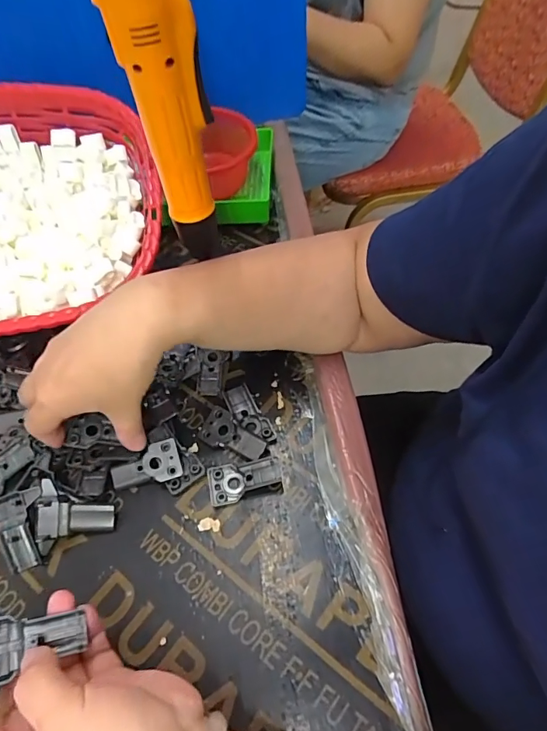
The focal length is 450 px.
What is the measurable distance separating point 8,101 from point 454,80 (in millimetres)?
1172

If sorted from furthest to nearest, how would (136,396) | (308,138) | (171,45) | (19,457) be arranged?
(308,138), (19,457), (136,396), (171,45)

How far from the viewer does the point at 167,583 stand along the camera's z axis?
0.331 meters

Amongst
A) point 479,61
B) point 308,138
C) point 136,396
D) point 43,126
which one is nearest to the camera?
point 136,396

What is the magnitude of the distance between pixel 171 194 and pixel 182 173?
1.7 cm

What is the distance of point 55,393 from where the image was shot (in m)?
0.305

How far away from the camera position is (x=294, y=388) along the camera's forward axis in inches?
16.63

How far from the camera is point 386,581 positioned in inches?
12.64

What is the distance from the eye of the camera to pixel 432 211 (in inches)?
13.47

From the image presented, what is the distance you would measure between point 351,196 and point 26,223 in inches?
30.73

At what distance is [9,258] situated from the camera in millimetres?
430

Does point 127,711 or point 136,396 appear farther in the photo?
point 136,396

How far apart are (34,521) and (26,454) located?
0.193 ft

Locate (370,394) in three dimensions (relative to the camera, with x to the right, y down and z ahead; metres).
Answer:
(0.133, 0.041, 0.622)

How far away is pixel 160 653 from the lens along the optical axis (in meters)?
0.306

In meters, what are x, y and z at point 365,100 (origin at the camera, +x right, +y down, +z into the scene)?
(0.186, -0.532, 0.939)

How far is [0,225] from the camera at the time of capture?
0.430m

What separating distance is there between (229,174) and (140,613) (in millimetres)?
452

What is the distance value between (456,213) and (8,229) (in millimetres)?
394

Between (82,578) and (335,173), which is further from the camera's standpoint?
(335,173)

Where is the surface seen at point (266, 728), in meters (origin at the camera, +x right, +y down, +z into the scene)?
(-0.004, 0.233, 0.278)

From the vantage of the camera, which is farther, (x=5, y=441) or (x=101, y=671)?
(x=5, y=441)

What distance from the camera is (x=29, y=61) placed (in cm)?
58.0
